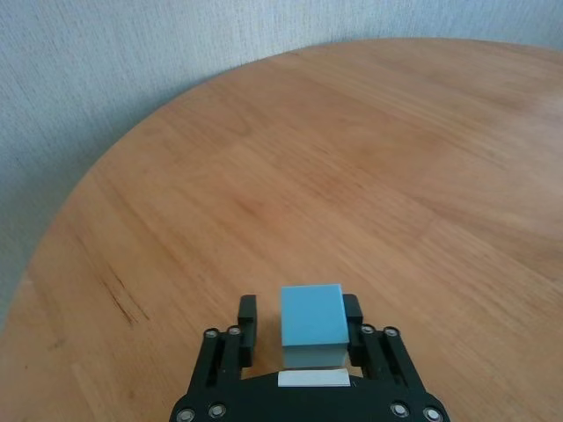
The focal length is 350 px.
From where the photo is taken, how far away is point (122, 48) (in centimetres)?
33.1

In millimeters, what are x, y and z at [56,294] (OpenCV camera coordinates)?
(-135, 49, 209)

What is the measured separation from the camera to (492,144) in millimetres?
280

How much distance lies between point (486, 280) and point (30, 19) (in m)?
0.394

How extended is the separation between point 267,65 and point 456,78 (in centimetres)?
20.1

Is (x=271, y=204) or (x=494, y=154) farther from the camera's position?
(x=494, y=154)

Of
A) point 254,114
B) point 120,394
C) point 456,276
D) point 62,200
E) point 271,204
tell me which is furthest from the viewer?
point 62,200

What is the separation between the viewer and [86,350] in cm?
18.5

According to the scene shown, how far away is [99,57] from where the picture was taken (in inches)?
12.86

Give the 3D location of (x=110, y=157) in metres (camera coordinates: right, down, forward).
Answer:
(-0.144, -0.049, 0.296)

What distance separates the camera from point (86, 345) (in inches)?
7.34

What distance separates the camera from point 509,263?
0.206 meters

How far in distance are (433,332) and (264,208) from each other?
13.1 centimetres

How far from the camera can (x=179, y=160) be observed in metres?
0.288

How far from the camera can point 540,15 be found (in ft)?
1.977

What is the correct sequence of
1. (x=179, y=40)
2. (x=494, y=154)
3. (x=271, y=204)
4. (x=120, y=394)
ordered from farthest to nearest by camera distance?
1. (x=179, y=40)
2. (x=494, y=154)
3. (x=271, y=204)
4. (x=120, y=394)

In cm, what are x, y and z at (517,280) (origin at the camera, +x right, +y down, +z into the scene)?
(13.9, 3.8, 19.8)

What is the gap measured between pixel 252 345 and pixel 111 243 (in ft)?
0.456

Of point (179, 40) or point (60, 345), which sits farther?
point (179, 40)

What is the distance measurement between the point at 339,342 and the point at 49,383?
148mm

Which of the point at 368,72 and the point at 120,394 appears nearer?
the point at 120,394

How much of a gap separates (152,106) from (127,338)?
276 mm

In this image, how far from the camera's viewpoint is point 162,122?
0.328 metres
